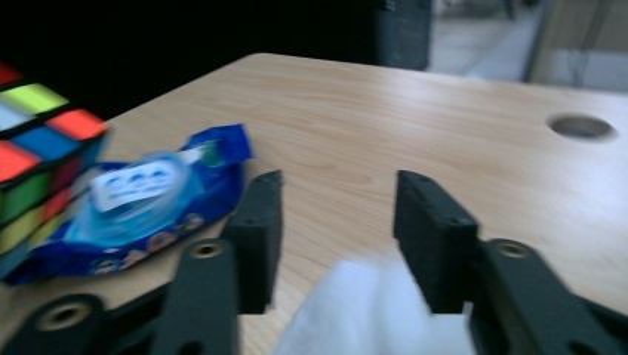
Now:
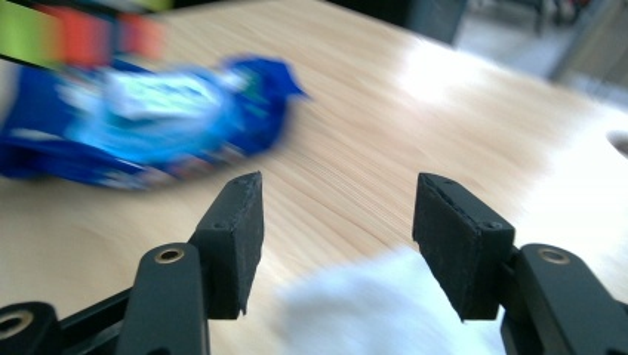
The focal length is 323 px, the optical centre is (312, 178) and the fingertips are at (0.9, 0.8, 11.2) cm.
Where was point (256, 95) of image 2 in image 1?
[216, 160]
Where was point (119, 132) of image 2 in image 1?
[103, 224]
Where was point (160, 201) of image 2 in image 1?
[139, 274]
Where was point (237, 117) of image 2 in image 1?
[199, 184]
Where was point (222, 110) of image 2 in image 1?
[185, 182]
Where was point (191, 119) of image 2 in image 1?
[159, 197]
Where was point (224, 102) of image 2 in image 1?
[185, 175]
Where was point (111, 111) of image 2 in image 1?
[96, 209]
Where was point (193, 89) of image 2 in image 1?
[158, 171]
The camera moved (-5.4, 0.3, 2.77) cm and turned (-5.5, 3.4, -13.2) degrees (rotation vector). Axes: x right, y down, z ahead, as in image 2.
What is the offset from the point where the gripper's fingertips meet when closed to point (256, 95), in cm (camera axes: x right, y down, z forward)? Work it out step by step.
Match in image 1: (216, 160)
Lens distortion: small
Corrected for the turn = (216, 160) rotated by (5.5, -3.4, 13.2) degrees = (204, 104)
Disparity in x = 204 - 256 = -52 px
Pixels from centre = 204 - 312 = -108 px
Depth = (focal length * move right - pixels from centre * move ahead) / disparity = (323 * (-5.4) - (-108) * 2.77) / (-52) = (-1744.2 - (-299.16)) / (-52) = -1445.04 / (-52) = 27.8 cm
Right of the camera = (x - centre x) * depth / focal length = (256 - 312) * 27.8 / 323 = -4.8 cm
Down from the camera = (y - centre y) * depth / focal length = (95 - 178) * 27.8 / 323 = -7.1 cm
Offset = (right, down, depth) - fingertips = (-4.8, -7.1, 27.8) - (0.9, 0.8, 11.2) = (-5.7, -7.9, 16.6) cm
Would closing now pinch that exact spot? no
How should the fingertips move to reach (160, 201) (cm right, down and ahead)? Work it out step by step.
Match in image 1: (139, 274)
Lens distortion: small
Corrected for the turn = (139, 274) rotated by (5.5, -3.4, 13.2) degrees = (103, 200)
Disparity in x = 103 - 160 = -57 px
Pixels from centre = 103 - 312 = -209 px
Depth = (focal length * move right - pixels from centre * move ahead) / disparity = (323 * (-5.4) - (-209) * 2.77) / (-57) = (-1744.2 - (-578.93)) / (-57) = -1165.27 / (-57) = 20.4 cm
Right of the camera = (x - centre x) * depth / focal length = (160 - 312) * 20.4 / 323 = -9.6 cm
Down from the camera = (y - centre y) * depth / focal length = (201 - 178) * 20.4 / 323 = 1.5 cm
Offset = (right, down, depth) - fingertips = (-9.6, 1.5, 20.4) - (0.9, 0.8, 11.2) = (-10.5, 0.7, 9.2) cm
Would closing now pinch that exact spot? no
